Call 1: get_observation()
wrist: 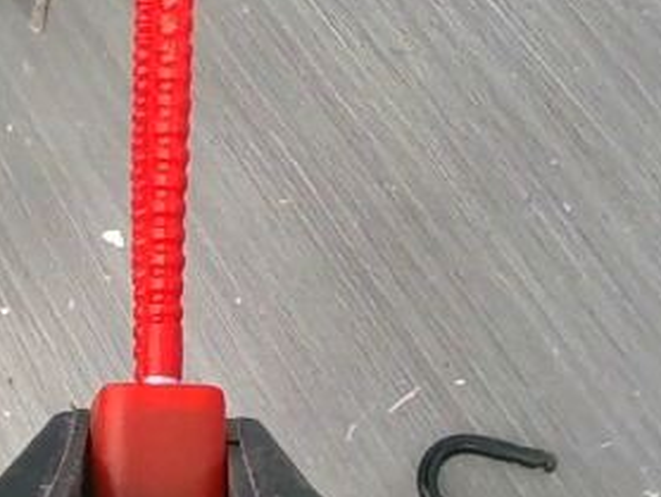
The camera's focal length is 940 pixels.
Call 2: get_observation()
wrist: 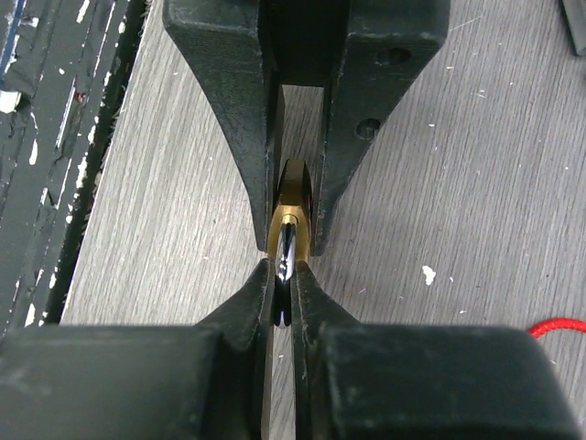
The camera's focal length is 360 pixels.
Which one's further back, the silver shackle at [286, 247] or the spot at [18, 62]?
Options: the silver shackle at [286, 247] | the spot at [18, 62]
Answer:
the spot at [18, 62]
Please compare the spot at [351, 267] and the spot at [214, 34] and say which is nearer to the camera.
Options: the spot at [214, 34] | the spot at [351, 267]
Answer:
the spot at [214, 34]
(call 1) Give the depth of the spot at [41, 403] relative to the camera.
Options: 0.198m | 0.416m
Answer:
0.416m
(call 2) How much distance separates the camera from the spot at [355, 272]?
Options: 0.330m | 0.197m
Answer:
0.197m
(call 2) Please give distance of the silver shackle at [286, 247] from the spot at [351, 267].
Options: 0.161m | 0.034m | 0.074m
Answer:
0.074m
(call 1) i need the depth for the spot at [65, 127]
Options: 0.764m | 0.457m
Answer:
0.457m
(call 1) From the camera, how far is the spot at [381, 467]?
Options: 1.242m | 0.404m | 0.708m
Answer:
0.404m
